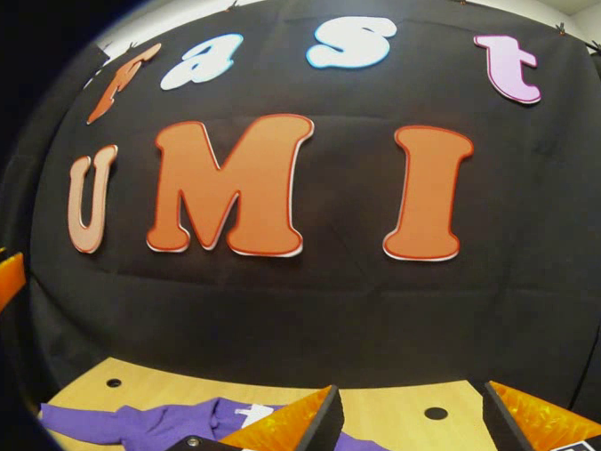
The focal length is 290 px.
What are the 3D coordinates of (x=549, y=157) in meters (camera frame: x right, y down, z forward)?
(0.531, -0.210, 0.448)

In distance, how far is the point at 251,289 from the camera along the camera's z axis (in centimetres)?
57.0

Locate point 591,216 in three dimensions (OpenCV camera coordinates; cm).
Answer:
(67.1, -6.4, 41.6)

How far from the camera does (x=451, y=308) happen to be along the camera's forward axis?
52.4 cm

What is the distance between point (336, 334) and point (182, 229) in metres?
0.414

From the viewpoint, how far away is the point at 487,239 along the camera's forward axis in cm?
49.4

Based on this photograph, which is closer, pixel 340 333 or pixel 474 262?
pixel 474 262

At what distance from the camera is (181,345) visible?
0.627 meters

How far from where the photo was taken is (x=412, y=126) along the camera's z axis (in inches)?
19.25

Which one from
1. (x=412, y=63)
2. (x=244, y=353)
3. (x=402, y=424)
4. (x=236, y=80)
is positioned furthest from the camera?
(x=244, y=353)

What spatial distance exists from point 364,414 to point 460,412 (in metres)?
0.221

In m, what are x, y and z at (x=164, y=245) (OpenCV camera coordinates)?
(-0.307, 0.035, 0.581)

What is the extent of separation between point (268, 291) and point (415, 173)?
1.274ft

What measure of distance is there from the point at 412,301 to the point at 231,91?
642 mm

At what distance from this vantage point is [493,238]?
492mm

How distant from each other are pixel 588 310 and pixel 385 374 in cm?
59.2

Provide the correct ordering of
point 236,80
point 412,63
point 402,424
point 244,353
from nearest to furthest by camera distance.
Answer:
1. point 402,424
2. point 412,63
3. point 236,80
4. point 244,353

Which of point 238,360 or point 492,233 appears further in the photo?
point 238,360

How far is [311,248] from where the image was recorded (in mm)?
540

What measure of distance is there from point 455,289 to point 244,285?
0.446 m

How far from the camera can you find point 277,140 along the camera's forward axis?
523 millimetres

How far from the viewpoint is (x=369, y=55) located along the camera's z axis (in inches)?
19.63

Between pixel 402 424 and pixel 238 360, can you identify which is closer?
pixel 402 424
